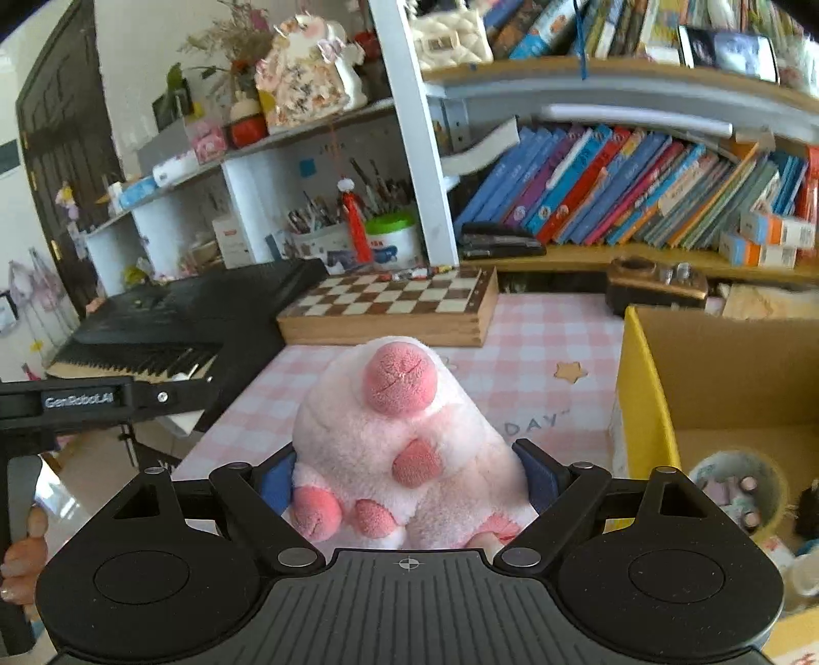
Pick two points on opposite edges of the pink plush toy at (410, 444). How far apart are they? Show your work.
Actual size ≈ 6.7 cm
Endpoints: (292, 434), (515, 453)
Size in the image = √((515 − 292)² + (453 − 434)²) = 224 px
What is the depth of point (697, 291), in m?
0.345
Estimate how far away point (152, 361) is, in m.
0.559
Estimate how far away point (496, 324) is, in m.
0.471
